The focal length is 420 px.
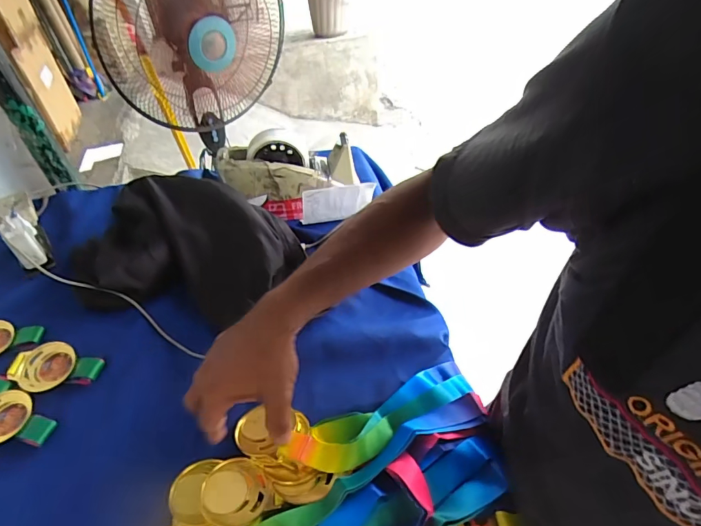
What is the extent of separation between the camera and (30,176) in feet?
2.653

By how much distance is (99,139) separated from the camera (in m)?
1.934

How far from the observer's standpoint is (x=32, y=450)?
0.415 metres

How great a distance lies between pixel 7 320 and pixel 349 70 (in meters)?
2.336

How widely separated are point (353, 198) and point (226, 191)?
17.7 centimetres

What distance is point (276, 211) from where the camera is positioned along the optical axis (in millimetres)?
662

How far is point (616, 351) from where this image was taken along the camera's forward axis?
22.2 centimetres

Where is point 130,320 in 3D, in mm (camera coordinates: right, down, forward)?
(-284, 74, 531)

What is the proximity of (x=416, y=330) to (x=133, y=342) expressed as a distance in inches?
13.52

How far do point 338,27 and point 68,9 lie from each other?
129.0 centimetres

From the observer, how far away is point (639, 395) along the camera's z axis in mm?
216

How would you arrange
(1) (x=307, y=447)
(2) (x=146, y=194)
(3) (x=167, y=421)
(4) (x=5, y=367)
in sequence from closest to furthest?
(1) (x=307, y=447)
(3) (x=167, y=421)
(4) (x=5, y=367)
(2) (x=146, y=194)

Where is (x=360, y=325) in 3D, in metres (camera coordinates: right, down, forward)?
(0.011, 0.076, 0.511)

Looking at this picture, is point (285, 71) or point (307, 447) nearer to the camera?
point (307, 447)

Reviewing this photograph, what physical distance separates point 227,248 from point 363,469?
0.323 meters

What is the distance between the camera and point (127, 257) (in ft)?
1.779

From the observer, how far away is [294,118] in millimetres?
2659

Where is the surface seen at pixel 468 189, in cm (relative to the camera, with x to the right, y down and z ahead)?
(8.4, -5.2, 31.6)

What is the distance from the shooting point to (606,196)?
0.219 metres

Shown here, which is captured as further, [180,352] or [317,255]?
[180,352]

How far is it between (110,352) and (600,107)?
526 millimetres

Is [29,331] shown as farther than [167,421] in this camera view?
Yes

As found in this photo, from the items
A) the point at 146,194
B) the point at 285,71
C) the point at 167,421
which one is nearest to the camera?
the point at 167,421
